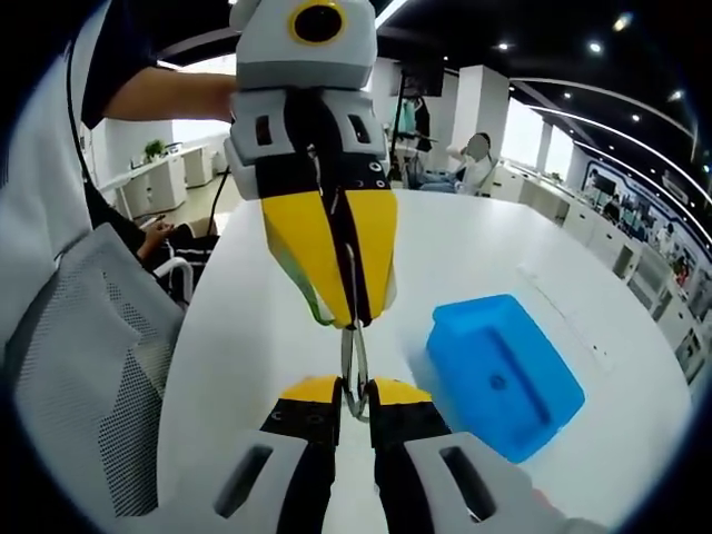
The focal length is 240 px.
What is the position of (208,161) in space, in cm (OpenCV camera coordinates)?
(-250.4, -182.8, 304.1)

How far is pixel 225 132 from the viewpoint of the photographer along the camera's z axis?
305.5cm

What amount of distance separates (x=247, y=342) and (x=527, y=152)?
5782 mm

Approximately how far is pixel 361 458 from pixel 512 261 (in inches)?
17.87

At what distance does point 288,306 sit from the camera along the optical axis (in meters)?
0.277

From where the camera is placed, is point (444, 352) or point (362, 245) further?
point (444, 352)

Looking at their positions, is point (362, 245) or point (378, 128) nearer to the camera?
point (362, 245)

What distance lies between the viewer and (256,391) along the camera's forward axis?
0.597 ft

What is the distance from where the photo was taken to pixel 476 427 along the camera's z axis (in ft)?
0.479

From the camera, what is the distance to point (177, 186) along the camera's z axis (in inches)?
89.48

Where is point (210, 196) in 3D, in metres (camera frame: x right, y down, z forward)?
(-2.012, -1.020, 2.639)

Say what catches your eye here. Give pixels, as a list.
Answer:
- mesh chair (90, 367)

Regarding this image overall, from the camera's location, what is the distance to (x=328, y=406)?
0.077 m

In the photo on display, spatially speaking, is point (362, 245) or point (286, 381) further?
point (286, 381)

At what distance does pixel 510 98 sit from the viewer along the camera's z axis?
2.945 m

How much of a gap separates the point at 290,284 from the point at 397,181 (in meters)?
2.128

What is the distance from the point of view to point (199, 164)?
279.7 cm

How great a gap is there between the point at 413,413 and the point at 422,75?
1950mm
